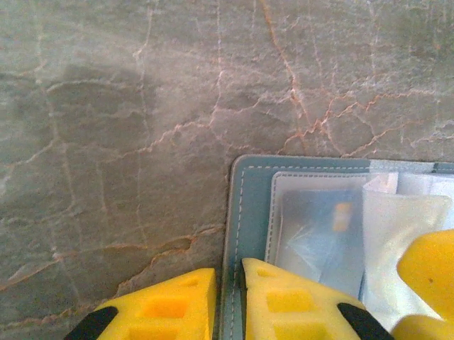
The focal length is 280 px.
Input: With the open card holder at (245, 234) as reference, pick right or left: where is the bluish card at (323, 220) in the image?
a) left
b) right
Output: b) right
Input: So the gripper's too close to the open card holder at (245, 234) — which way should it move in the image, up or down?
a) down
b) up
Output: a) down
